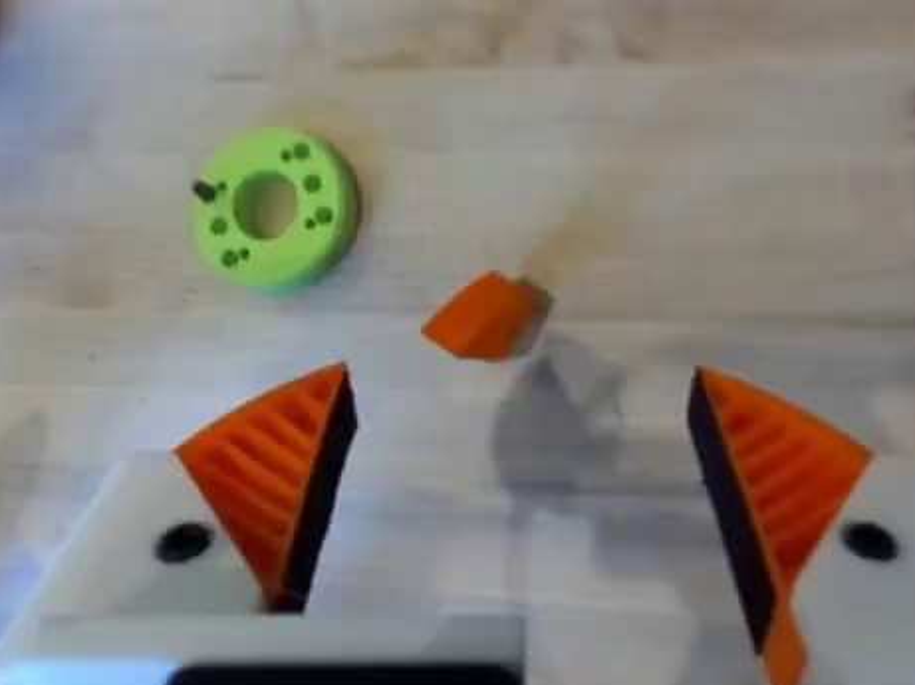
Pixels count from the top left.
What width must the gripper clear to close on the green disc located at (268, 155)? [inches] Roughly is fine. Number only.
4

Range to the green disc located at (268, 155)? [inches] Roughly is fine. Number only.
15

